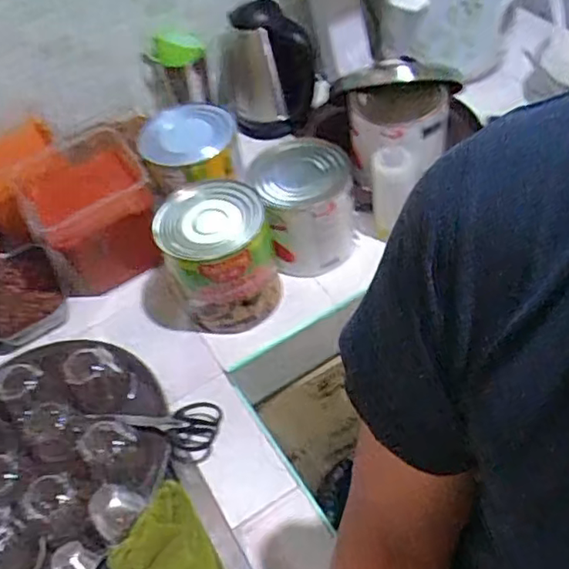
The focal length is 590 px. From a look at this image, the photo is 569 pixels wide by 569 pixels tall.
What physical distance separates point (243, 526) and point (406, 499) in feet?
1.161

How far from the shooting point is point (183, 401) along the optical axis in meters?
0.828

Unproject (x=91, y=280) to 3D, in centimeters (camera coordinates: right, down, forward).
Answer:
(-33.4, -0.7, 102.6)

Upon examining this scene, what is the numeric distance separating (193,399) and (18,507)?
24.5 cm

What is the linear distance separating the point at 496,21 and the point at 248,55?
466 millimetres

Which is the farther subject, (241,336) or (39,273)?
(39,273)

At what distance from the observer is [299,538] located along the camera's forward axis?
701 mm

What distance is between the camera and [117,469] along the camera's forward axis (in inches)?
29.51

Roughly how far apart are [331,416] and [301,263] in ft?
1.444

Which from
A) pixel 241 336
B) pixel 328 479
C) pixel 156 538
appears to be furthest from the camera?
pixel 328 479

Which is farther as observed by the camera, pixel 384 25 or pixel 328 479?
pixel 328 479

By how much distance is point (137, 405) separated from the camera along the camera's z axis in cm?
82.5

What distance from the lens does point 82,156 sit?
102.3 centimetres

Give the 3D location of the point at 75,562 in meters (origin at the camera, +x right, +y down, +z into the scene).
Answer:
(-0.241, 0.320, 0.683)

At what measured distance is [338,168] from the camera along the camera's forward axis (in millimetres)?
868

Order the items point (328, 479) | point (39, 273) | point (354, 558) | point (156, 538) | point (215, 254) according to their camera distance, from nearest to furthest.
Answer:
point (354, 558) < point (156, 538) < point (215, 254) < point (39, 273) < point (328, 479)

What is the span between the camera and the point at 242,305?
34.05 inches

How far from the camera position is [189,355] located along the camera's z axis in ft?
2.884

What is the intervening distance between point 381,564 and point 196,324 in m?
0.531

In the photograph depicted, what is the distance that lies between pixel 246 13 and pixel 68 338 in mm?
618

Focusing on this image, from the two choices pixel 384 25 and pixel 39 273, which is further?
pixel 384 25

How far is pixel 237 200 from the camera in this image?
85.0cm

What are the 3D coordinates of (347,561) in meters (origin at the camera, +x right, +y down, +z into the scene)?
(0.046, 0.203, 0.435)
